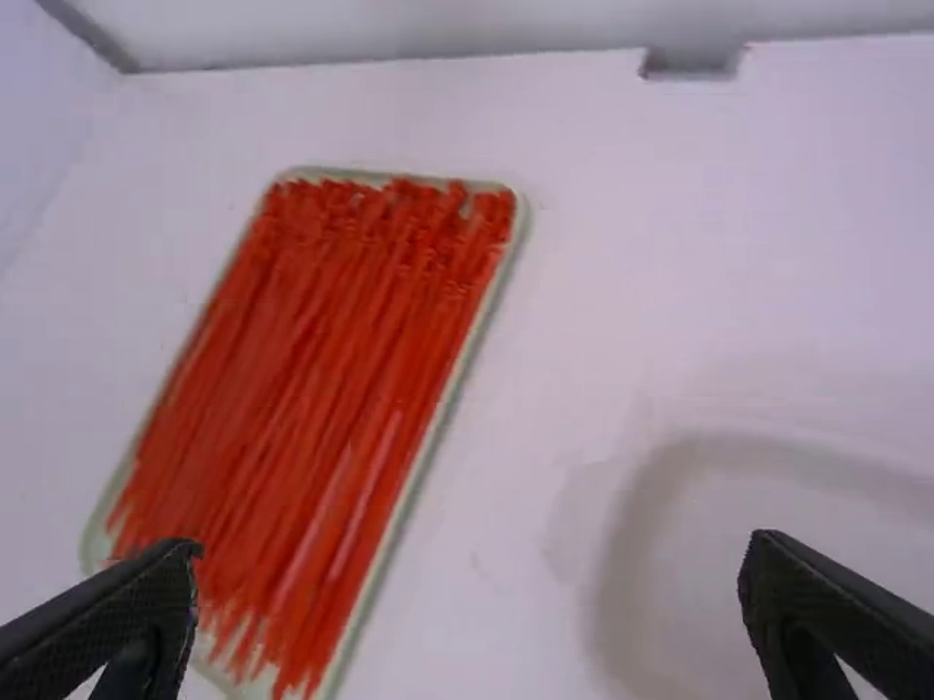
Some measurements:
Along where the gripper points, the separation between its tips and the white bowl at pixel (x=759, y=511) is 144 mm.
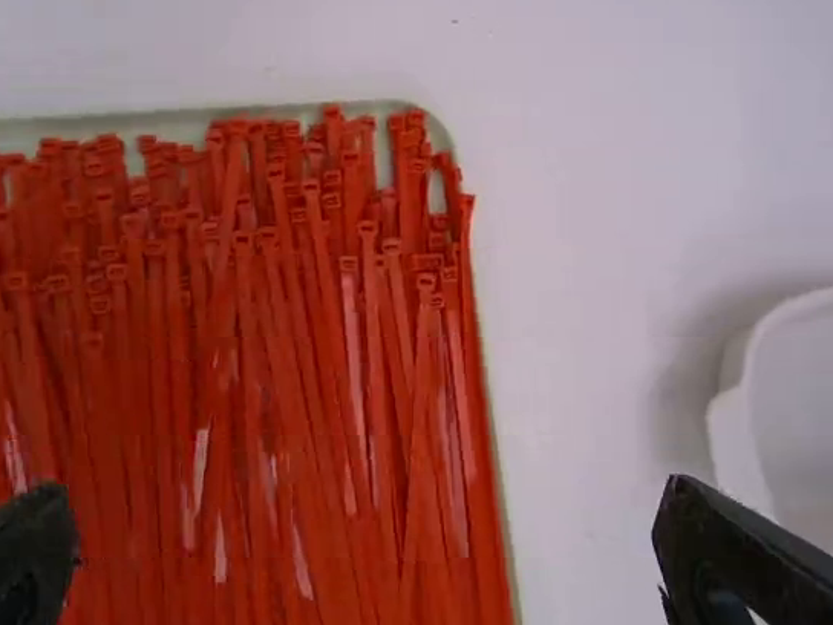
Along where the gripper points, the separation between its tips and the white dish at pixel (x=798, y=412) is 218 mm.
